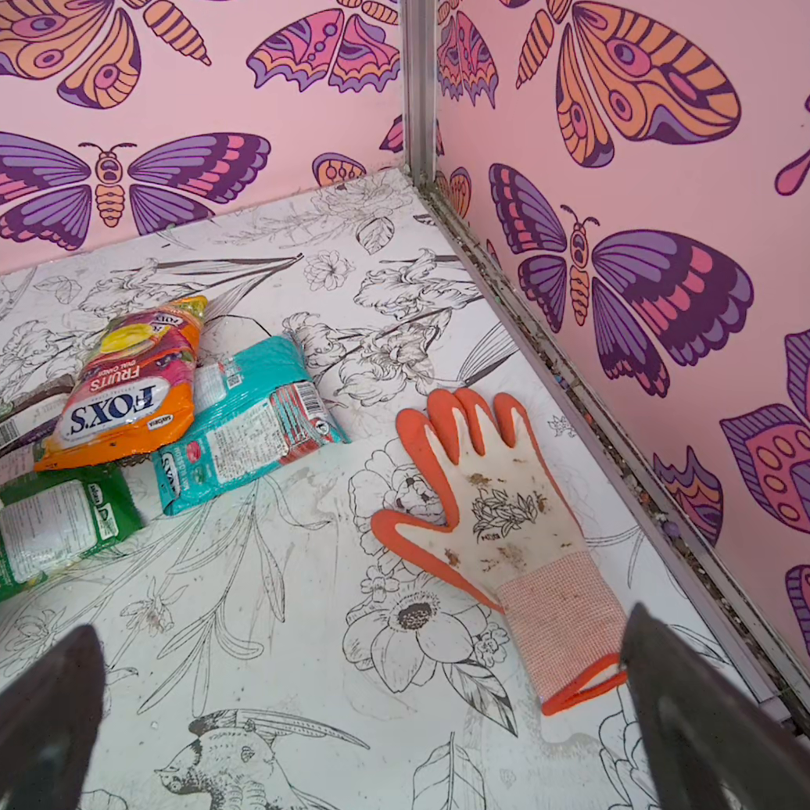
I need the teal packet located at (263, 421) at the orange glove. Do I move it left or right in the picture?
Right
I'm curious, is the teal packet narrower than 30cm? Yes or no?
Yes
The orange glove is the goal: which vertical direction on screen gets the teal packet there?
Down
